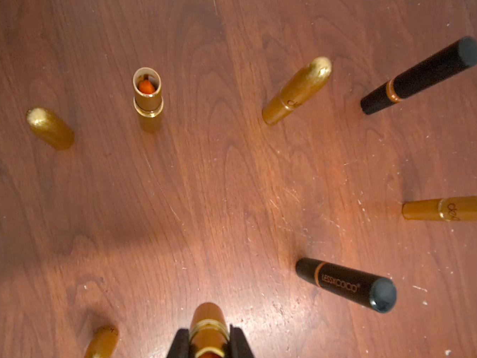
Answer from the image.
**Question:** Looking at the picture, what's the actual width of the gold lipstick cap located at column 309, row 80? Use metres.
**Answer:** Approximately 0.018 metres.

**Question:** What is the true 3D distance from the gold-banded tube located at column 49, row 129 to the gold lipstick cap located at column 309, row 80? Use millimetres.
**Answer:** Approximately 170 millimetres.

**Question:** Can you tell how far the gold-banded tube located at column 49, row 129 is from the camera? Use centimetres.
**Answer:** Approximately 15.1 centimetres.

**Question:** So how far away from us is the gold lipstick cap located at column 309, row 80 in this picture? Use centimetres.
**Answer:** Approximately 15.6 centimetres.

